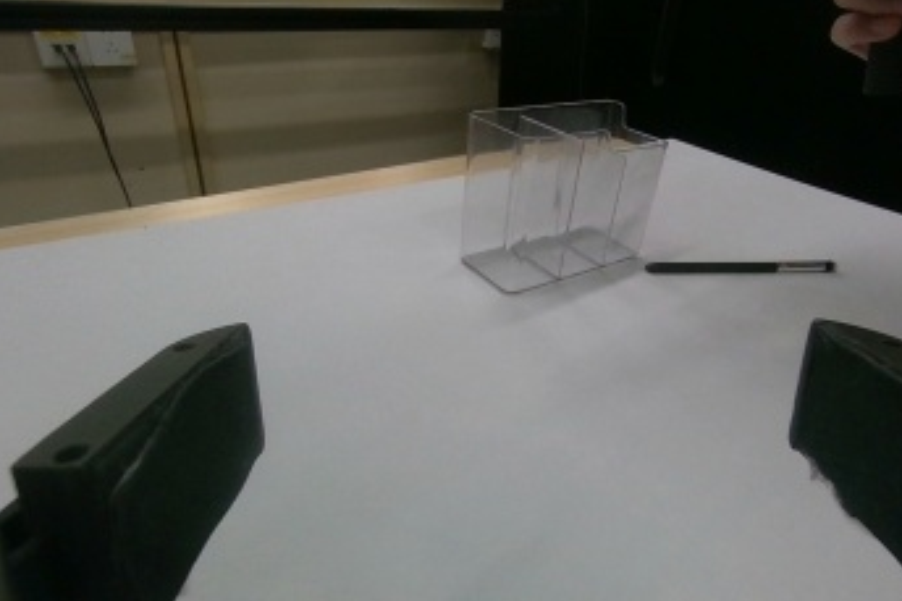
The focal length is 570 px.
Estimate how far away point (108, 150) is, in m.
1.273
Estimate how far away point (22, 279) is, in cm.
33.3
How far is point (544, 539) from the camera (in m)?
0.212
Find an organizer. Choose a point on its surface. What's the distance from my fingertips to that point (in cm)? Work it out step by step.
Where the fingertips would meet: at (518, 345), depth ≈ 11.4 cm
Organizer: at (565, 169), depth ≈ 33.2 cm
Forward = object depth - fingertip depth = 33.2 - 11.4 = 21.8 cm
Right of the fingertips ≈ 4.6 cm
Down from the fingertips ≈ -8.8 cm
Total distance = √(forward² + right² + down²) = √(21.8² + 4.6² + (-8.8)²) = 24.0 cm
